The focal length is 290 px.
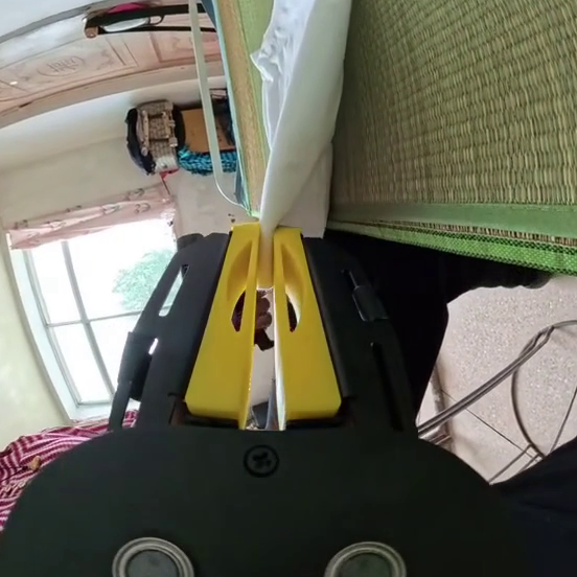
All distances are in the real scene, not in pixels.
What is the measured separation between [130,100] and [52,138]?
108.8 cm

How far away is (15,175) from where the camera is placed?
2332 millimetres

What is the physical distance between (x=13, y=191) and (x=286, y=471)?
4.16 meters

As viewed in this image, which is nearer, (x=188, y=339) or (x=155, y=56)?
(x=188, y=339)

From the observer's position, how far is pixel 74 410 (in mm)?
3639

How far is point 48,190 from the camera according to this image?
2553mm

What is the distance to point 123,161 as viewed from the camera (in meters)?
2.77

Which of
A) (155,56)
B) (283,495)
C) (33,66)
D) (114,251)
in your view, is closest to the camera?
(283,495)

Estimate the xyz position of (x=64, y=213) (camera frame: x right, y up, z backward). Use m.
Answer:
(-2.574, 0.757, -2.669)

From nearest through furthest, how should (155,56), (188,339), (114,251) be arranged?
1. (188,339)
2. (155,56)
3. (114,251)

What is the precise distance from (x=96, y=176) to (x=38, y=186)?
784 mm

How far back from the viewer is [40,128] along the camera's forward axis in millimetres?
1741

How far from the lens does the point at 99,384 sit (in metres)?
3.73

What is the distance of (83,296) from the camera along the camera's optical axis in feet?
10.72

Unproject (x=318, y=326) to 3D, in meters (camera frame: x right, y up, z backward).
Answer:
(0.008, -0.011, -0.081)

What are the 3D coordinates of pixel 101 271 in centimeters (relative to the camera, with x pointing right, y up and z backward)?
(-233.6, 13.9, -322.9)

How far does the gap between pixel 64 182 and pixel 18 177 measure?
663 mm

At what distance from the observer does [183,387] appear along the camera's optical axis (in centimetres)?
6.6

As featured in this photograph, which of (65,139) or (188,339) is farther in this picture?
(65,139)

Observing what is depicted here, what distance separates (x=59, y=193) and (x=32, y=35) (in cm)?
237.6

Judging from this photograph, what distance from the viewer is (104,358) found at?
3618 millimetres

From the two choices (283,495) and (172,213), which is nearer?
(283,495)

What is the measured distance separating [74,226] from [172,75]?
2.13 metres
